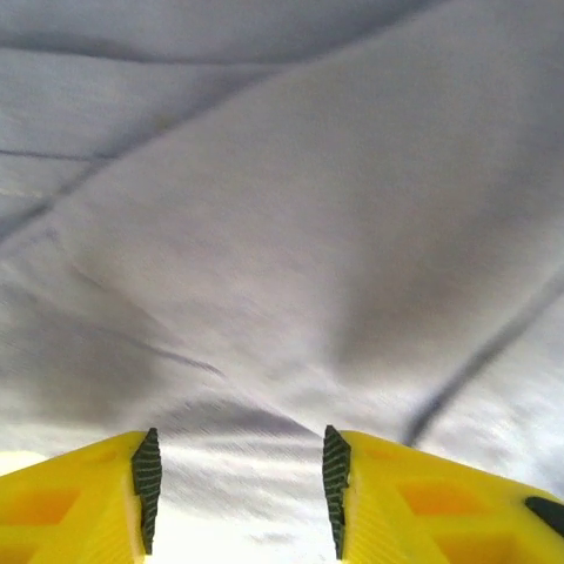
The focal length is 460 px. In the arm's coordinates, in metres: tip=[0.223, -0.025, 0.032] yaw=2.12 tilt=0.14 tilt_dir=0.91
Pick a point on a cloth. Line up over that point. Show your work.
Cloth: at (264, 241)
Going straight down, the gripper lands at: (236, 390)
Gap right in the image ~ 0.006 m
Gap up in the image ~ 0.040 m
Image right, in the arm's axes = (cos(yaw), sin(yaw)) = (cos(2.12), sin(2.12)) = (-0.522, 0.853)
Image up, in the arm's axes = (-sin(yaw), cos(yaw)) = (-0.853, -0.522)
Move = gap right * image right + gap up * image up = 0.006 * (-0.522, 0.853) + 0.040 * (-0.853, -0.522) = (-0.037, -0.016) m
Target = tip + move = (0.223, -0.025) + (-0.037, -0.016) = (0.186, -0.041) m
Length of the move = sqrt((-0.037)**2 + (-0.016)**2) = 0.040 m
Lined up already (within 0.02 m)? 0.040 >= 0.02, so no
